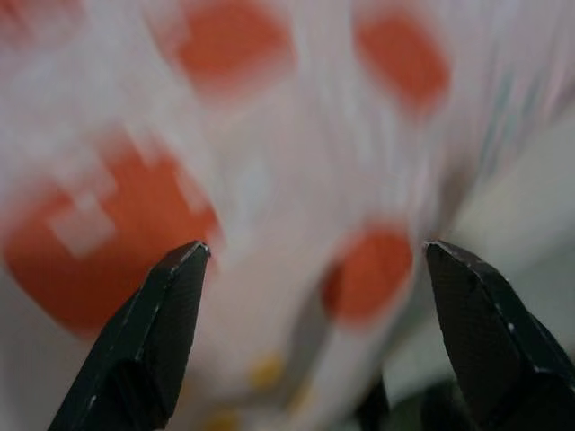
Estimate how far from the lens the point at (295, 108) is. Report lengths in centimeters. Round it. ~15 cm
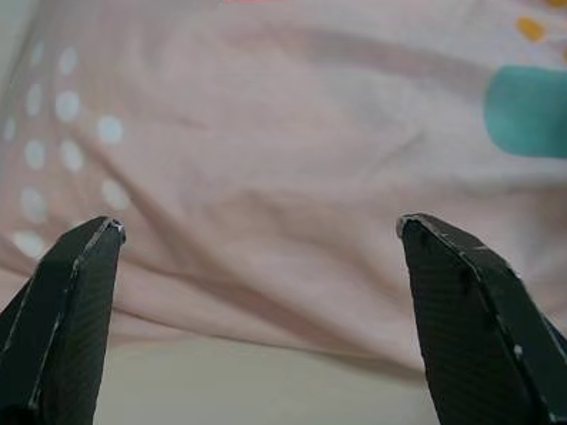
Estimate how far from the lens the point at (279, 87) is. Report lengths in centimeters. Round it. ~23 cm
